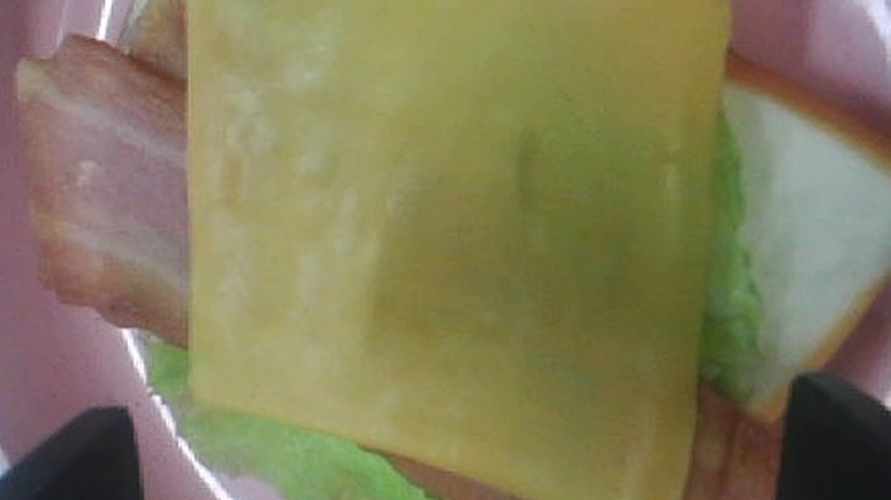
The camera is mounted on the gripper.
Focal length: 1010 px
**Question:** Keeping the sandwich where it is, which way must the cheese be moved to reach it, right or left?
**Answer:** right

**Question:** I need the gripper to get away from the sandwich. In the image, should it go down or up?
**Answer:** down

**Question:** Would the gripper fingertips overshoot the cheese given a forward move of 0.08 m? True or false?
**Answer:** true

